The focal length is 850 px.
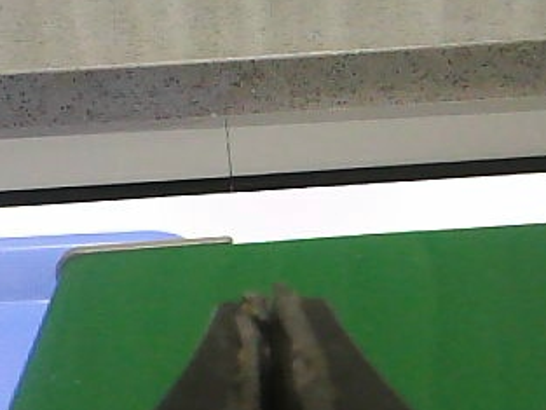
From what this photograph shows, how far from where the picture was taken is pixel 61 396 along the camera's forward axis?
1.002 ft

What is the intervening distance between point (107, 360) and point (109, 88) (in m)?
0.268

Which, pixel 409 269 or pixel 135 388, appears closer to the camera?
pixel 135 388

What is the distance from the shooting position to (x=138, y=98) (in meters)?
0.555

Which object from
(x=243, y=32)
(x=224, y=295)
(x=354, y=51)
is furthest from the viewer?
(x=243, y=32)

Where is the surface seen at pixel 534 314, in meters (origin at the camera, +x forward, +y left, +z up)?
(0.328, -0.099, -0.041)

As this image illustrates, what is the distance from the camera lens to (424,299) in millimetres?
341

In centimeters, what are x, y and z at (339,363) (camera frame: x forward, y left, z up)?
(9.2, -0.7, -1.7)

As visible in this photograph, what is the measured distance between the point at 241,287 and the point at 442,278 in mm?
83

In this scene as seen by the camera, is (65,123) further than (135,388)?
Yes

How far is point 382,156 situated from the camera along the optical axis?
591mm

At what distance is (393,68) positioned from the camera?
1.794ft

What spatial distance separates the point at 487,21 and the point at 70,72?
280mm

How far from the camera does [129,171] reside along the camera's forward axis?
23.27 inches

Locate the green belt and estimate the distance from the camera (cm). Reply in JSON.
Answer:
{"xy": [440, 339], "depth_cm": 31.9}

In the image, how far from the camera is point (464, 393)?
0.958ft

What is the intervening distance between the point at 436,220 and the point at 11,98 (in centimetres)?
28.4

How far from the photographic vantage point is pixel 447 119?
1.885 ft
